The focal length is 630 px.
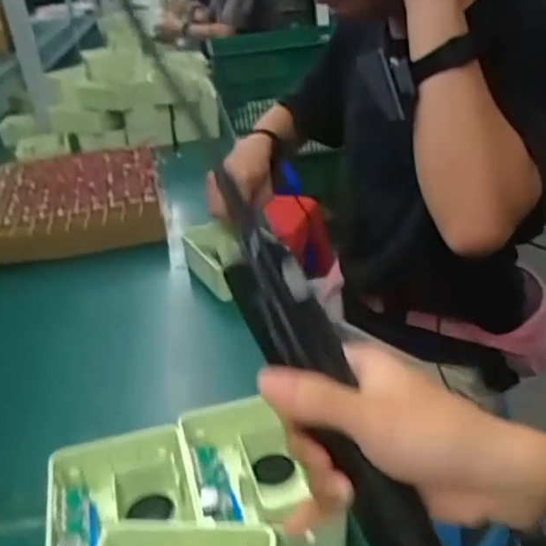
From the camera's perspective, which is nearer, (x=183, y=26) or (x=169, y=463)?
(x=169, y=463)

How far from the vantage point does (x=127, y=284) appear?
0.917 m

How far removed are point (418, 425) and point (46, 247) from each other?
0.742m

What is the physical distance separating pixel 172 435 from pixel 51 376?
0.390 metres

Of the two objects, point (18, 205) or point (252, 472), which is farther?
point (18, 205)

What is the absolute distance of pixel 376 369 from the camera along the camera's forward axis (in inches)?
13.06

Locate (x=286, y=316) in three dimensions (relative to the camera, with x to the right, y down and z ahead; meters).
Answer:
(0.007, 0.022, 0.319)

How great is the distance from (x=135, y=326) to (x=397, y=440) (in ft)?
2.128

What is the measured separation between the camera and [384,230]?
0.843 m

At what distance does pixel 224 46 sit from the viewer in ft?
7.624

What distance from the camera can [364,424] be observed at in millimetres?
298

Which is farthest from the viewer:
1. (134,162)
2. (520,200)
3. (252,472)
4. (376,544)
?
(134,162)

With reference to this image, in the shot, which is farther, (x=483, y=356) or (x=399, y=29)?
(x=483, y=356)

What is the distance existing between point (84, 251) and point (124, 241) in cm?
5.9

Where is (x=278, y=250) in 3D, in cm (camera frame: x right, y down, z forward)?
(0.3, -1.2, 31.8)

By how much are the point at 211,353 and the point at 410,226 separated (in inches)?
12.96

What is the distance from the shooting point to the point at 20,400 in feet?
2.724

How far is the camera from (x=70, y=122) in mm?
1407

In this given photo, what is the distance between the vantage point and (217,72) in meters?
2.342

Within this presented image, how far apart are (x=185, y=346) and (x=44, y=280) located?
0.219 m

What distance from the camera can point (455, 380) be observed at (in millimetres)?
884

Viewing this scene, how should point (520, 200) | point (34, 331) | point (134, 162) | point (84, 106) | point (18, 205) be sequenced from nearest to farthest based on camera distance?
point (520, 200)
point (34, 331)
point (18, 205)
point (134, 162)
point (84, 106)

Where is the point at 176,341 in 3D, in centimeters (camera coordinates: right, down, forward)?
(-13.6, 9.6, 90.0)
